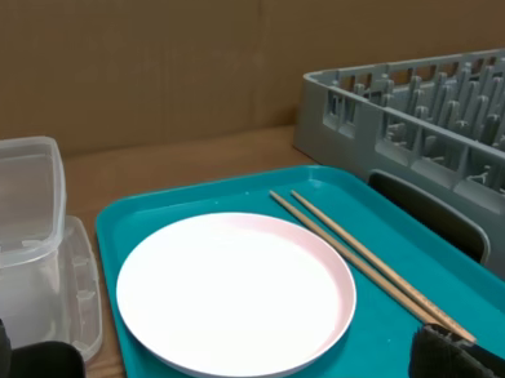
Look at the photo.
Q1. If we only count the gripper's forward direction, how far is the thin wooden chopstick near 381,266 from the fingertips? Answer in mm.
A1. About 233mm along the axis.

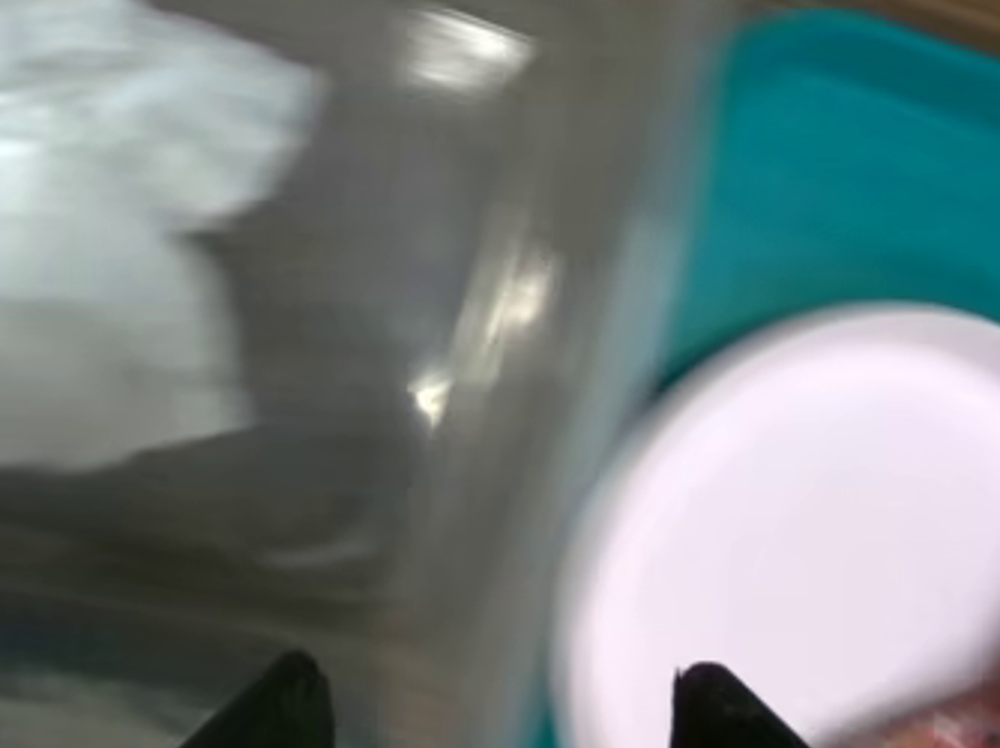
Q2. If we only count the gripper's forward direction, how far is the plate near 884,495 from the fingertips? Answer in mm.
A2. About 165mm along the axis.

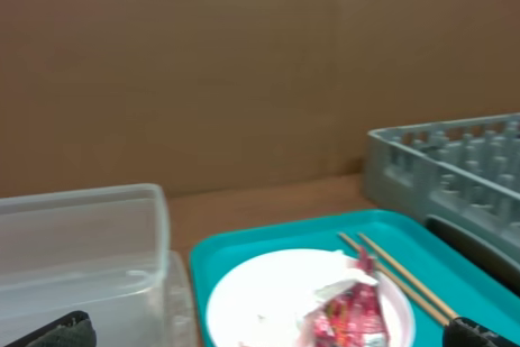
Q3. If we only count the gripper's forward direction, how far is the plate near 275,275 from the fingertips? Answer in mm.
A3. About 253mm along the axis.

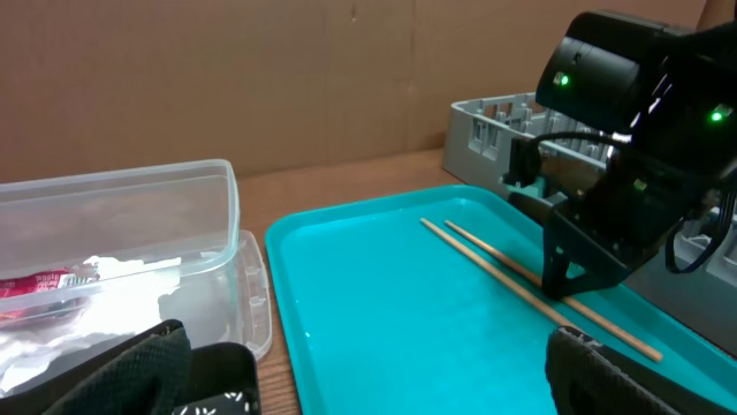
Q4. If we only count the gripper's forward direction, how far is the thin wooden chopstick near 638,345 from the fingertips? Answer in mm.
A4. About 150mm along the axis.

